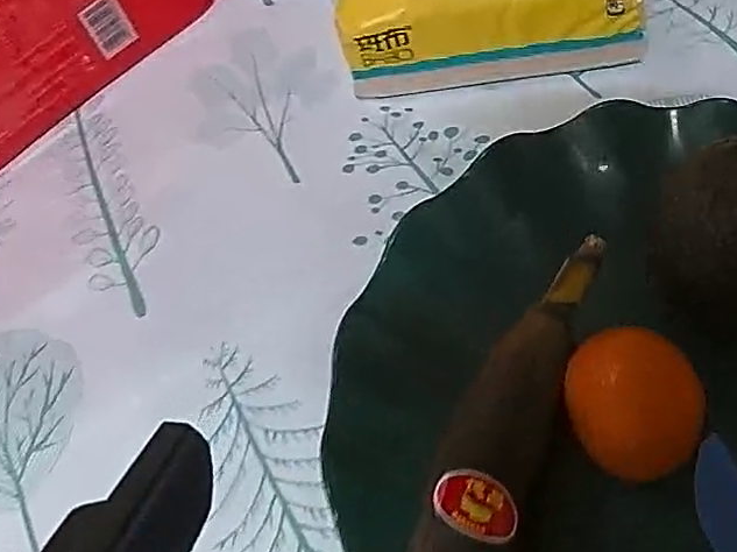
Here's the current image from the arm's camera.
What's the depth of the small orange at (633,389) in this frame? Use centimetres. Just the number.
19
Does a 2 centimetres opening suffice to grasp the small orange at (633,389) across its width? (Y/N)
N
